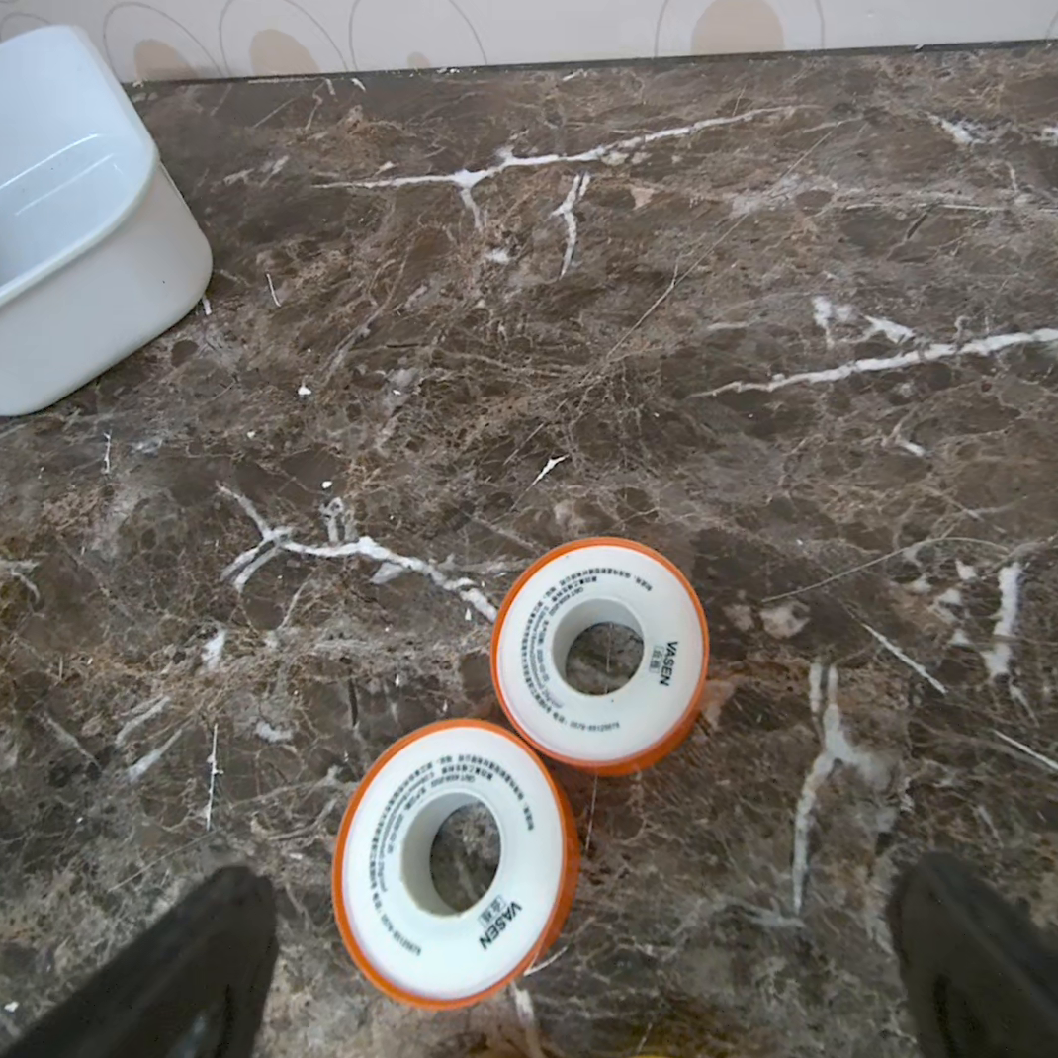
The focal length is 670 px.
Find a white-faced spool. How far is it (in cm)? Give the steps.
Location: (597, 581)
Edge pixels: (576, 766), (624, 540)
Apparent span = √((624 − 576)² + (766 − 540)²) = 231 px
Physical span ≈ 7.1 cm
Depth = focal length × physical span / apparent span = 670 × 7.1 / 231 = 20.6 cm
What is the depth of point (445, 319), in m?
0.331
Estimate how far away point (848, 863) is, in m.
0.198
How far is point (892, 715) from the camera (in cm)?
21.4
